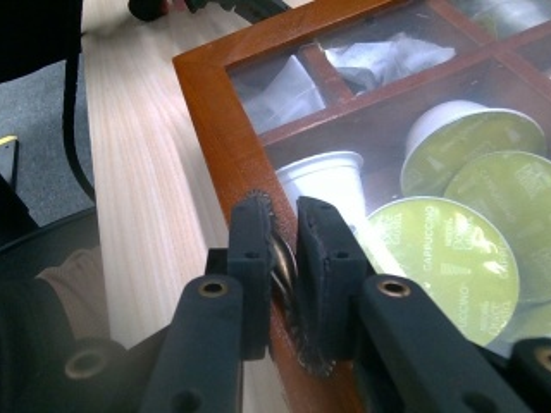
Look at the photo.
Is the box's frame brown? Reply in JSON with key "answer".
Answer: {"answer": "yes"}
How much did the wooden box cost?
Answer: Can't tell from the photo
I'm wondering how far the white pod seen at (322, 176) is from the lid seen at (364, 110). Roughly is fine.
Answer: About 4 cm.
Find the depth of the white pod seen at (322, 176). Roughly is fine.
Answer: About 14 cm.
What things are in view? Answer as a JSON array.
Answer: ["wooden box with clear lid", "coffee pods", "metal latch", "gripper fingers", "table", "carpet"]
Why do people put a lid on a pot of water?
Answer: A lid traps heat, so the water boils faster.
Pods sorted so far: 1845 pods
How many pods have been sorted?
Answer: 1845 pods
